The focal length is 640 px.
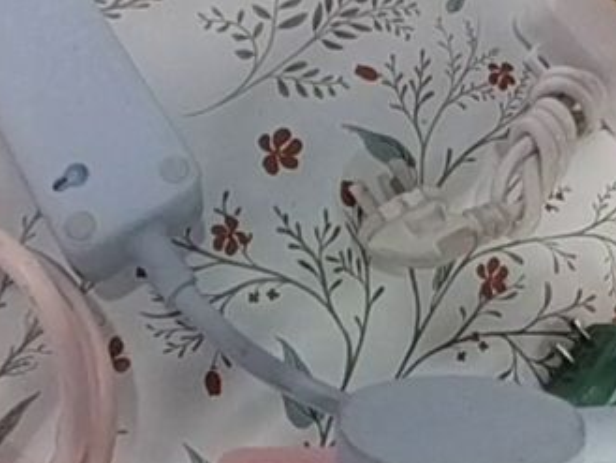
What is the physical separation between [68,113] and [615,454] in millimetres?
151

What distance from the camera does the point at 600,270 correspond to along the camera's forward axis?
0.259 meters

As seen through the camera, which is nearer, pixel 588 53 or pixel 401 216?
pixel 401 216

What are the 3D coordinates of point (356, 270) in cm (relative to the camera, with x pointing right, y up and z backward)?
(1.7, -1.4, -22.8)

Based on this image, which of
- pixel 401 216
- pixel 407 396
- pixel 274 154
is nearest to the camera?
pixel 407 396

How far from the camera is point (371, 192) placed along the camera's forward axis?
235mm

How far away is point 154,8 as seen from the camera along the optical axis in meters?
0.225

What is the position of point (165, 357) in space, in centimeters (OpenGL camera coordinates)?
(-4.8, -4.1, -20.6)

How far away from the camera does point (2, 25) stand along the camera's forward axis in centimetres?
17.1

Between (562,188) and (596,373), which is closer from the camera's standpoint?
(596,373)

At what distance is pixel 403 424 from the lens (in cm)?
8.1

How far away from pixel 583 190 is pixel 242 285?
154 mm

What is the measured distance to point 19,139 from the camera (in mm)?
159

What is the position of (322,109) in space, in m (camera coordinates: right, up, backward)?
(0.005, 0.045, -0.235)

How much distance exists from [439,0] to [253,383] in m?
0.173

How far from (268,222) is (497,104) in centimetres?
11.1

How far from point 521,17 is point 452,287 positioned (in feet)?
0.404

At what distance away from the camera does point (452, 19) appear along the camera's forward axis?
258 millimetres

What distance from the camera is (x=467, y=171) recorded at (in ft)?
0.814

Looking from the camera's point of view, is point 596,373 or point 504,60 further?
point 504,60

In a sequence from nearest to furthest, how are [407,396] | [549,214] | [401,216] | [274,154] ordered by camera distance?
1. [407,396]
2. [401,216]
3. [274,154]
4. [549,214]

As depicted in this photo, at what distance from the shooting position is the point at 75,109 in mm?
164

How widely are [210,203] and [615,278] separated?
177mm
